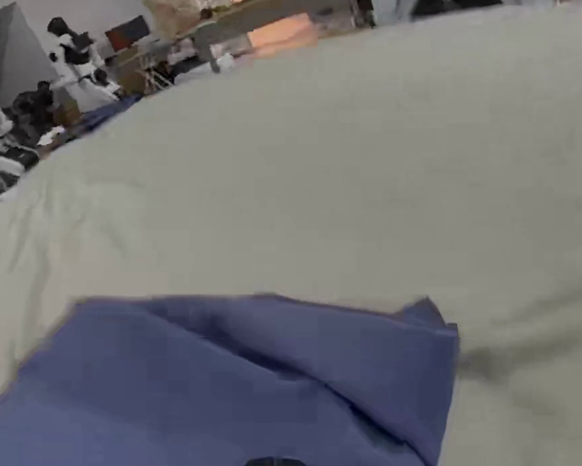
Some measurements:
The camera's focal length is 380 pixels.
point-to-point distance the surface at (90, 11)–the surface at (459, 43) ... 585.9 centimeters
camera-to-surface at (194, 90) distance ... 90.3 centimeters
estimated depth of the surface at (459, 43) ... 52.9 centimeters
